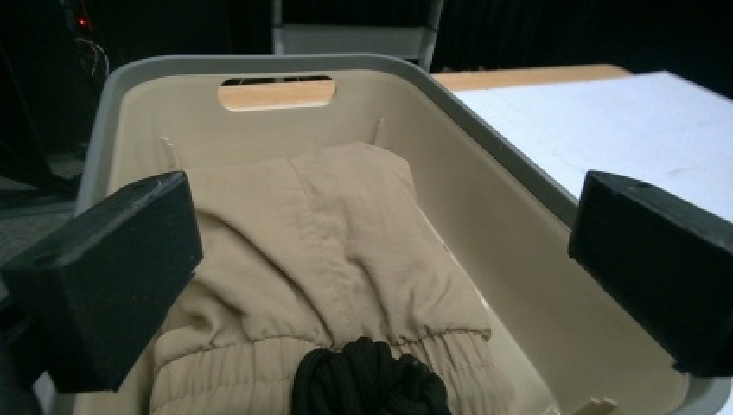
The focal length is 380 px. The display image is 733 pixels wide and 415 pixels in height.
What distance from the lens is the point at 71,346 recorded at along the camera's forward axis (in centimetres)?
5.4

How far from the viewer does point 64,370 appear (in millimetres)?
56

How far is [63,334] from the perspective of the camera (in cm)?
5.3

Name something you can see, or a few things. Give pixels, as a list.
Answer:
- cloth (346, 251)
- bin (517, 159)

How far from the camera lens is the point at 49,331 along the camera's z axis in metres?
0.053

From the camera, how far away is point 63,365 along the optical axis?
0.181ft
